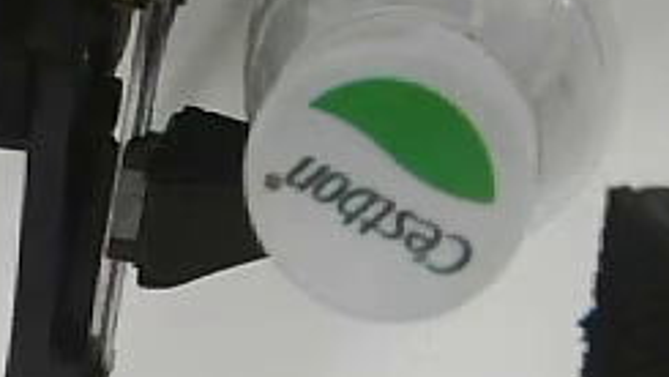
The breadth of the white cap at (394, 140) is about 3.1 centimeters.
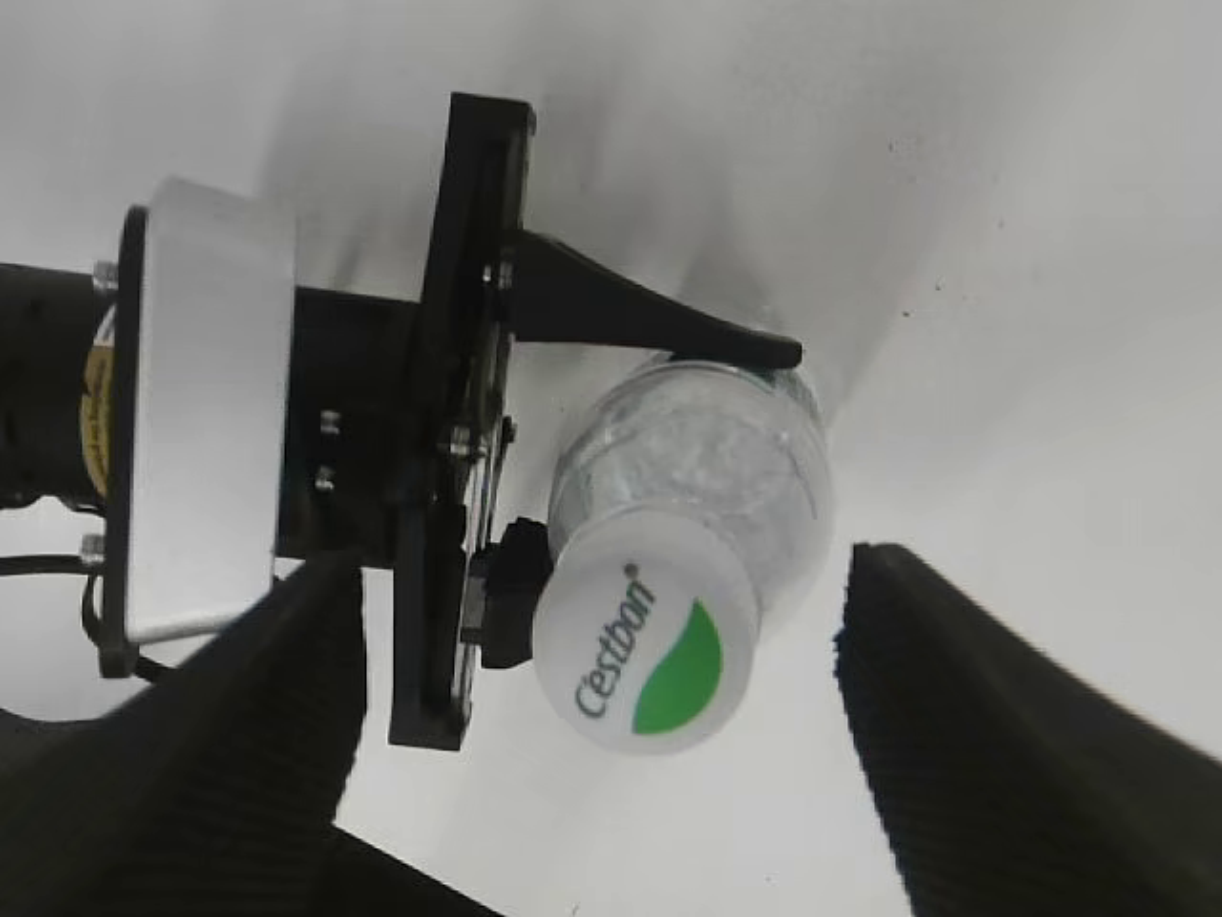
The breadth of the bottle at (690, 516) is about 5.1 centimeters.
